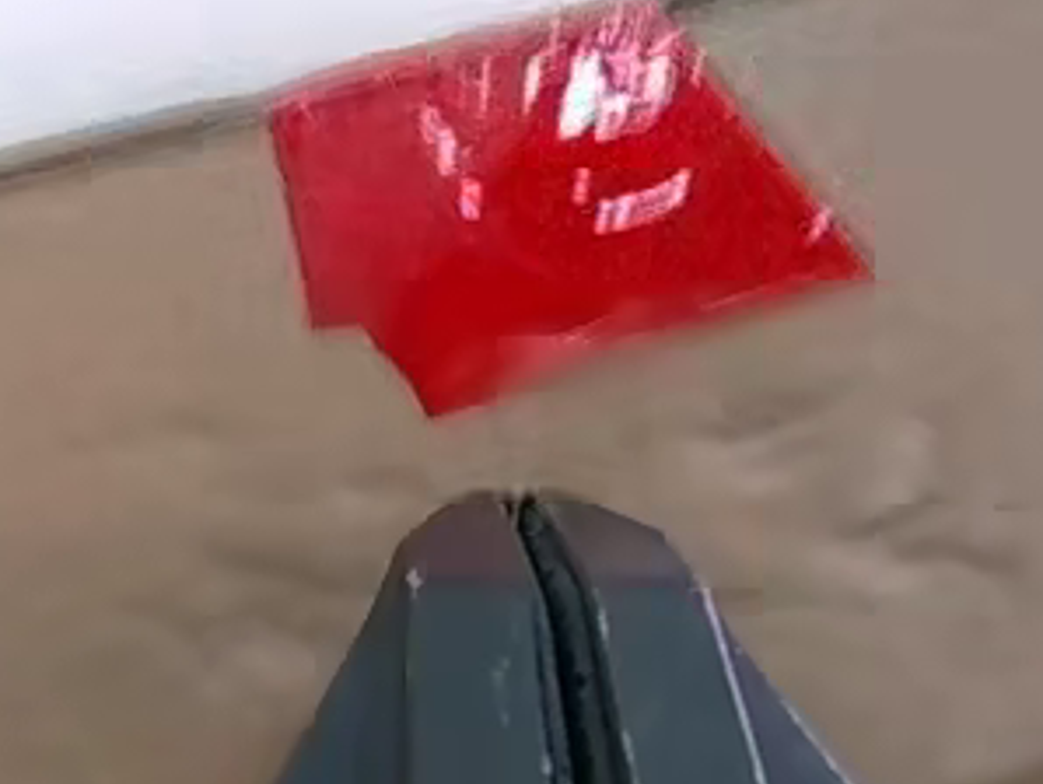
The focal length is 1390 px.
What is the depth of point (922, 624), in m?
0.100
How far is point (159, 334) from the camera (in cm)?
12.1
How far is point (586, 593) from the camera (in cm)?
7.3
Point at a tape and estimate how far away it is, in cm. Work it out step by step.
Position in the image: (551, 215)
Edges: (303, 273), (755, 122)
Size in the image = √((755 − 303)² + (273 − 122)²) = 477 px
Real size ≈ 4.7 cm
Depth = focal length × real size ÷ size in the image = 1390 × 4.7 ÷ 477 = 13.7 cm
